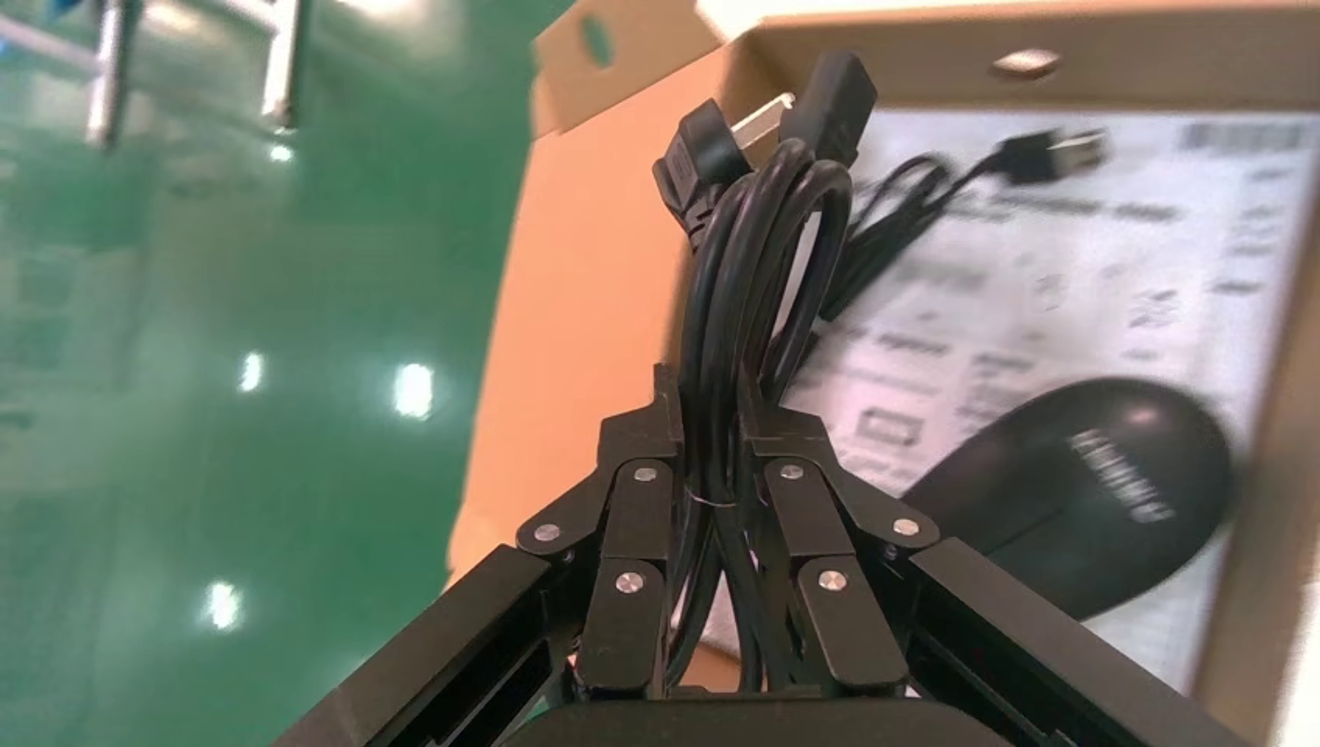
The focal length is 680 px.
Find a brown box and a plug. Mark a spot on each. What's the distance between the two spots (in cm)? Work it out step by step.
Brown box: at (1157, 53), depth: about 20.1 cm
Plug: at (1042, 156), depth: about 23.3 cm
Gap in the image plane: about 2.7 cm
Depth gap = 23.3 - 20.1 = 3.2 cm
Straight-line distance = sqrt(gap in the image plane^2 + depth gap^2) = sqrt(2.7^2 + 3.2^2) = 4.2 cm
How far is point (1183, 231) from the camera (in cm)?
21.5
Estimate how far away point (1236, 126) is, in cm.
21.1
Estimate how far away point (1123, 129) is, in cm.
22.4
